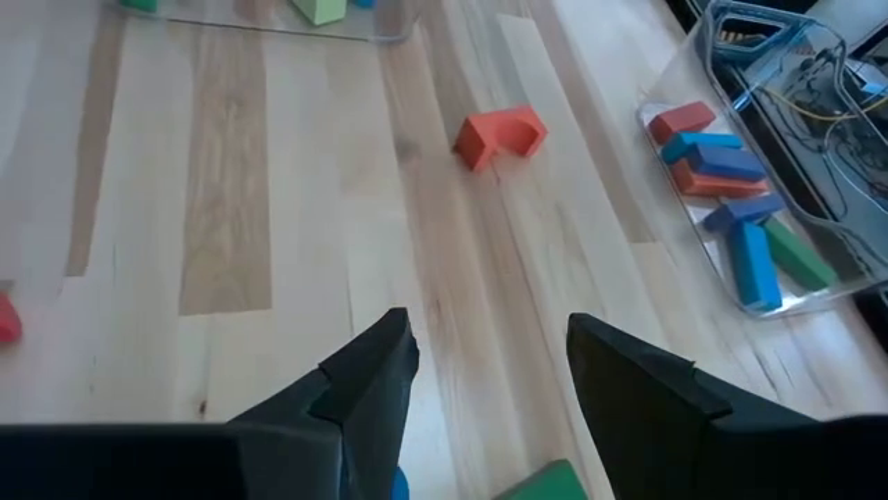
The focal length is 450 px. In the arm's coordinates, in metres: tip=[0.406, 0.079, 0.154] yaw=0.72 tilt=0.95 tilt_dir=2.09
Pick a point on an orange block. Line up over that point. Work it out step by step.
Orange block: at (509, 129)
Where the gripper would land: (394, 441)
Error right in the picture ~ 0.067 m
Error up in the picture ~ 0.222 m
Picture right, in the arm's axes = (cos(yaw), sin(yaw)) = (cos(0.72), sin(0.72)) = (0.752, 0.659)
Picture up, in the arm's axes = (-sin(yaw), cos(yaw)) = (-0.659, 0.752)
Move = error right * picture right + error up * picture up = 0.067 * (0.752, 0.659) + 0.222 * (-0.659, 0.752) = (-0.096, 0.211) m
Target = tip + move = (0.406, 0.079) + (-0.096, 0.211) = (0.310, 0.290) m
Length of the move = sqrt((-0.096)**2 + 0.211**2) = 0.232 m
Lined up already (within 0.02 m)? 0.232 >= 0.02, so no
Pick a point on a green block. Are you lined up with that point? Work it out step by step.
Green block: at (797, 259)
Where the gripper would land: (394, 441)
Error right in the picture ~ 0.331 m
Error up in the picture ~ 0.159 m
Picture right, in the arm's axes = (cos(yaw), sin(yaw)) = (cos(0.72), sin(0.72)) = (0.752, 0.659)
Picture up, in the arm's axes = (-sin(yaw), cos(yaw)) = (-0.659, 0.752)
Move = error right * picture right + error up * picture up = 0.331 * (0.752, 0.659) + 0.159 * (-0.659, 0.752) = (0.144, 0.338) m
Target = tip + move = (0.406, 0.079) + (0.144, 0.338) = (0.550, 0.417) m
Length of the move = sqrt(0.144**2 + 0.338**2) = 0.367 m
Lined up (within 0.02 m)? 0.367 >= 0.02, so no
